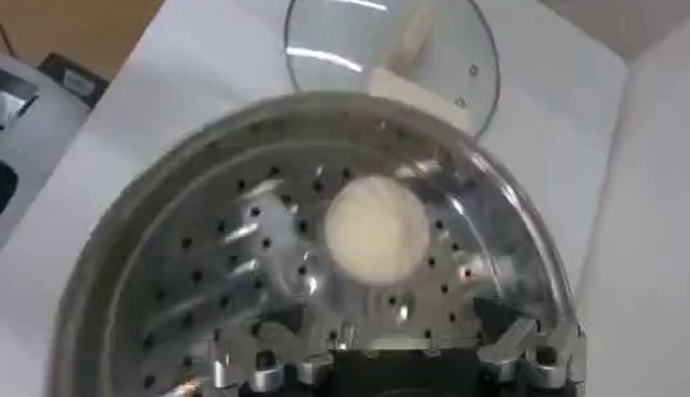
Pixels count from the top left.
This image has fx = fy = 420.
range delta the spot at pixel 56,54 minus the bun seen at 375,228:
82.5 cm.
distance from camera to the spot at pixel 620,358:
42.3 cm.
the spot at pixel 292,194 camera range:
30.7 cm.
the bun seen at 375,228 to the spot at pixel 3,334 dist:
34.4 cm.
